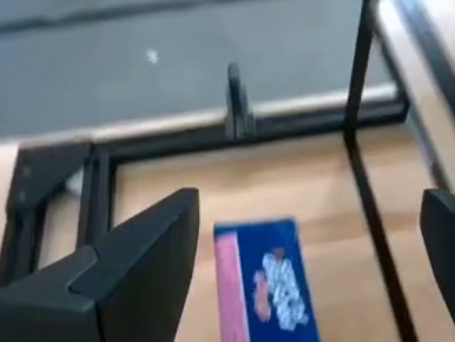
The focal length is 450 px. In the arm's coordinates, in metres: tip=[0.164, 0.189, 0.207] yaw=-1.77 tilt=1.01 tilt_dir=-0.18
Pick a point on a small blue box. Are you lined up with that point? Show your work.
Small blue box: at (271, 294)
Where the gripper would land, going straight down: (307, 326)
Error right in the picture ≈ -0.016 m
Error up in the picture ≈ 0.013 m
Picture right, in the arm's axes = (cos(yaw), sin(yaw)) = (cos(-1.77), sin(-1.77)) = (-0.198, -0.980)
Picture up, in the arm's axes = (-sin(yaw), cos(yaw)) = (0.980, -0.198)
Move = error right × picture right + error up × picture up = -0.016 × (-0.198, -0.980) + 0.013 × (0.980, -0.198) = (0.016, 0.013) m
New position = tip + move = (0.164, 0.189) + (0.016, 0.013) = (0.180, 0.202) m
Distance to move = √(0.016² + 0.013²) = 0.021 m
Lined up (within 0.02 m)? 0.021 ≥ 0.02, so no
